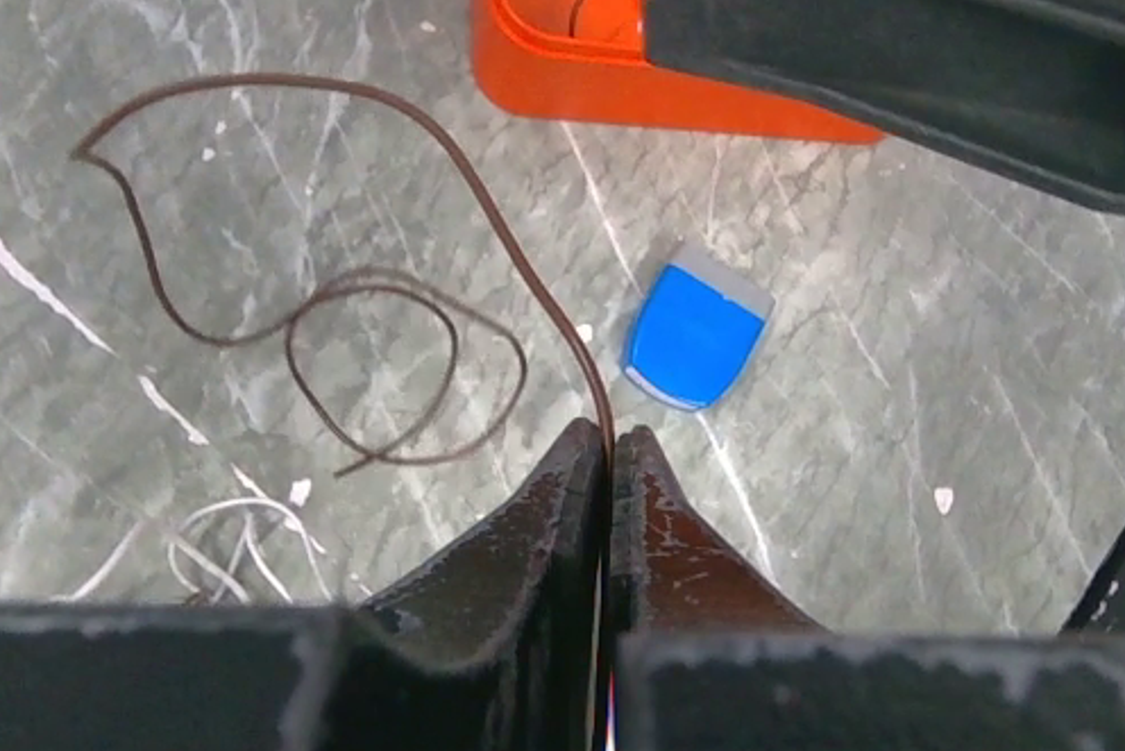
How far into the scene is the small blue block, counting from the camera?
14.1 inches.

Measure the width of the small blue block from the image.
Roughly 1.7 inches.

